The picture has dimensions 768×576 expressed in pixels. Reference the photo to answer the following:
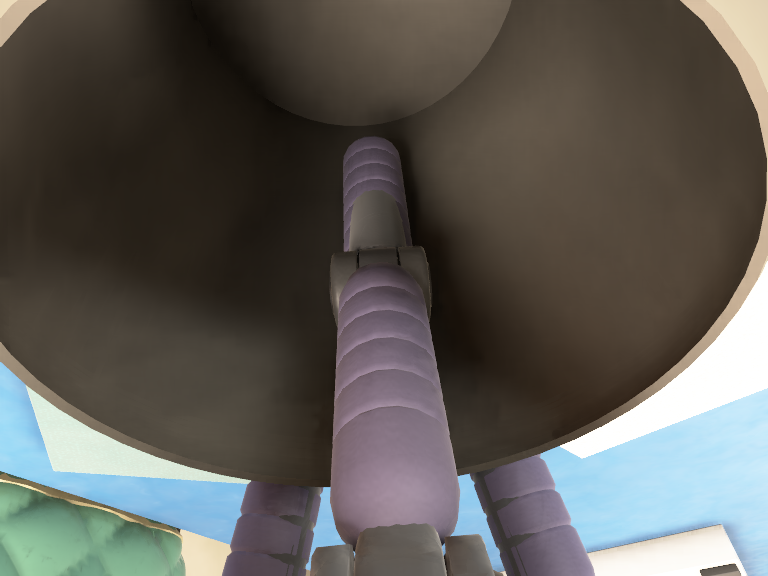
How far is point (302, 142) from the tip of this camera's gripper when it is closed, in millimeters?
33

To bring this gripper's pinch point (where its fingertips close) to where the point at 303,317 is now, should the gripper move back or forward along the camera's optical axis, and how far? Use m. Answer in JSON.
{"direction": "back", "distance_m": 0.027}

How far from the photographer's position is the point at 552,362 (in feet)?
0.28

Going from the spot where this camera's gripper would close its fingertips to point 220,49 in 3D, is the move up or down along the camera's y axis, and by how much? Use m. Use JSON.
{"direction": "up", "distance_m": 0.044}

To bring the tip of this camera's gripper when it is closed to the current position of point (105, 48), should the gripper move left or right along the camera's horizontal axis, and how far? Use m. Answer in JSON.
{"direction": "left", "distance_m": 0.042}

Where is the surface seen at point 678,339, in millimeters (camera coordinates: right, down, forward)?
(37, 6, 67)

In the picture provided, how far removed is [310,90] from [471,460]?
0.362ft

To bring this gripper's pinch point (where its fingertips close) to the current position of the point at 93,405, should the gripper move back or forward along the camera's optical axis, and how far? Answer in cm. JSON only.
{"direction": "back", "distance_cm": 6.5}

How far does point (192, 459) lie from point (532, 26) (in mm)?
111

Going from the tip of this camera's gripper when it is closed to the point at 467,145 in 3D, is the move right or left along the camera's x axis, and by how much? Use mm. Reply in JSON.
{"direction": "right", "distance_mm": 22}

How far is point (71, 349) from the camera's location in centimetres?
6.8

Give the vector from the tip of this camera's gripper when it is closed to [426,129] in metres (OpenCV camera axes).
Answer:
(0.014, -0.026, 0.015)

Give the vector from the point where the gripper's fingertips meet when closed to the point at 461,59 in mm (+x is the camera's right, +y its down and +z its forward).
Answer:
(23, -44, 12)

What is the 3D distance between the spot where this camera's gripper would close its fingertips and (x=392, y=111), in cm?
4.0

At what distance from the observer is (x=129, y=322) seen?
79 millimetres

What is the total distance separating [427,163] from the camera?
13.7 centimetres

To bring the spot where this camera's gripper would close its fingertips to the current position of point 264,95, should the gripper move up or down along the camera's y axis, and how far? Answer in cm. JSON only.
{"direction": "up", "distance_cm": 3.6}

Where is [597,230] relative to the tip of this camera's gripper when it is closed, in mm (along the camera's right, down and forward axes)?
(36, 8, -45)

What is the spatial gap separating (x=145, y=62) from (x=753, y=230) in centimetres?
10.1

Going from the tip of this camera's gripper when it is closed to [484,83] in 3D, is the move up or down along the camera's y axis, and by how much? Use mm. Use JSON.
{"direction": "up", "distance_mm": 35}
